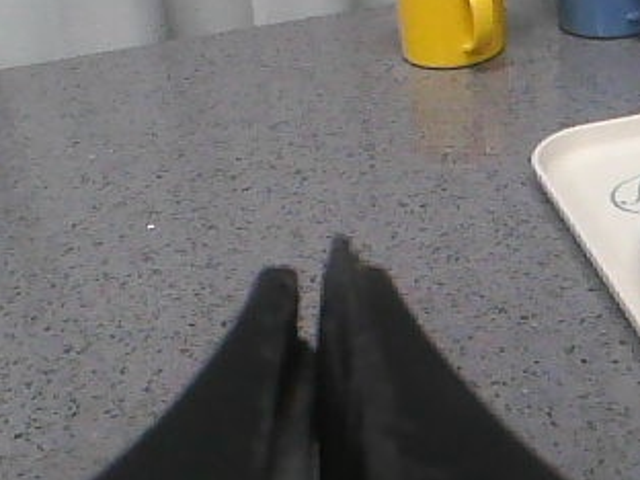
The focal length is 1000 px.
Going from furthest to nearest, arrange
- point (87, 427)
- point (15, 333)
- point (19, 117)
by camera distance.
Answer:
point (19, 117)
point (15, 333)
point (87, 427)

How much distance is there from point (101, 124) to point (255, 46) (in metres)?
0.14

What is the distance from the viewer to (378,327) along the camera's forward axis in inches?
4.06

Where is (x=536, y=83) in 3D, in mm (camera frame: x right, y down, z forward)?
(129, -93, 591)

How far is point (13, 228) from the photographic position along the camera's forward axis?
53.2 cm

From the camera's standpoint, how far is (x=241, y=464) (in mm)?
78

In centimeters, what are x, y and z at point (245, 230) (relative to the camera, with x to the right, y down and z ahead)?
(-3.6, -0.5, 49.3)

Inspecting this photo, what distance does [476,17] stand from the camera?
1.952ft

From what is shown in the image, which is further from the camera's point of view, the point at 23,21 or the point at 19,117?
the point at 23,21

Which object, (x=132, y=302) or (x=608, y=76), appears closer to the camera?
(x=132, y=302)

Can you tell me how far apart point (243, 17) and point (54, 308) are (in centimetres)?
36.9

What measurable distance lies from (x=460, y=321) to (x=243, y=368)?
31.5 cm

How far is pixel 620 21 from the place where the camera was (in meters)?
0.62

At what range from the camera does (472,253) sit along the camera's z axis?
0.45 m

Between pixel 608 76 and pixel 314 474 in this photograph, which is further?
pixel 608 76

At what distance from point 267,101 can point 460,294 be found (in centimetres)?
25.1

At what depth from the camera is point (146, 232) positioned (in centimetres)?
50.6

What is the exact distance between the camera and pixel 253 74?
0.67m

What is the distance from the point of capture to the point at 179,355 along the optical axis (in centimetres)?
41.4

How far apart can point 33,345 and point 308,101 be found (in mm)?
249

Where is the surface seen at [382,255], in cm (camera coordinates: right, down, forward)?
(2.8, 0.7, 45.5)

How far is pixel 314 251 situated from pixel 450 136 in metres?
0.12

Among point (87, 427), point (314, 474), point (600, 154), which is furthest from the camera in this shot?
point (600, 154)
